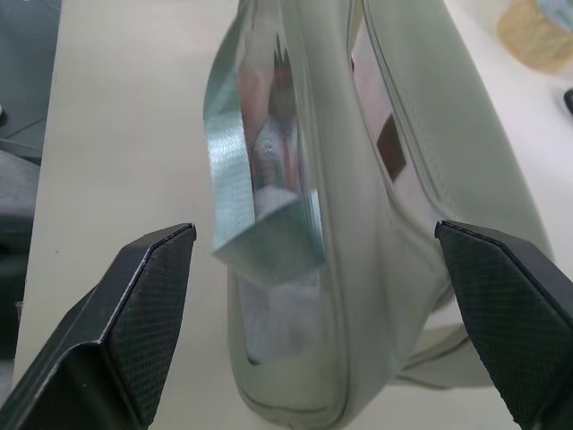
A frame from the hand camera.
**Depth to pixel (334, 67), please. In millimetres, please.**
107 millimetres

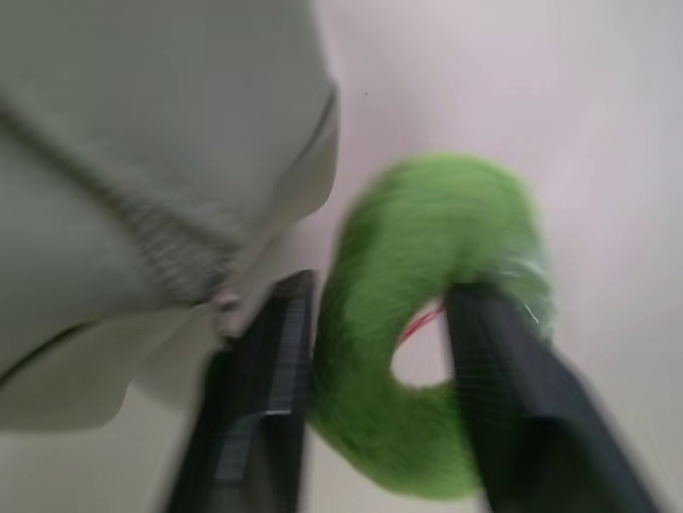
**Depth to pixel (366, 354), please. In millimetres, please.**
82 millimetres

